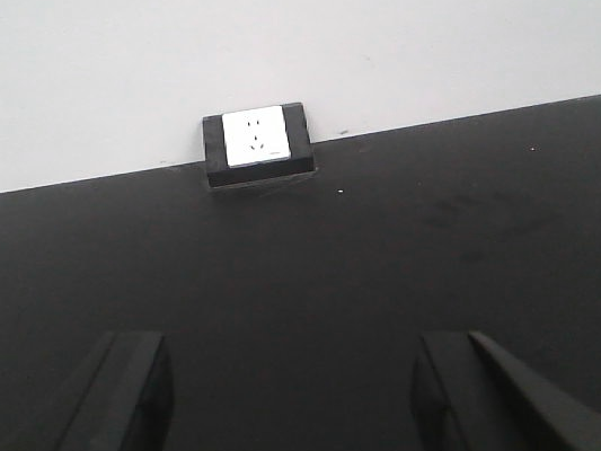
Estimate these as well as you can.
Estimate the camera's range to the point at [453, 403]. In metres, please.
approx. 0.092 metres

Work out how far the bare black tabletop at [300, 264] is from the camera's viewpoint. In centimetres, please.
approx. 59.6 centimetres

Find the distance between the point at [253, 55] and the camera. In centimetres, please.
approx. 75.3 centimetres

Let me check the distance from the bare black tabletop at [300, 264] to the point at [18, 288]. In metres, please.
approx. 0.316 metres

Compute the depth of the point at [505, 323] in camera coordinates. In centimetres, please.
approx. 49.4 centimetres

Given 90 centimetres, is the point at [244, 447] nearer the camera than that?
yes

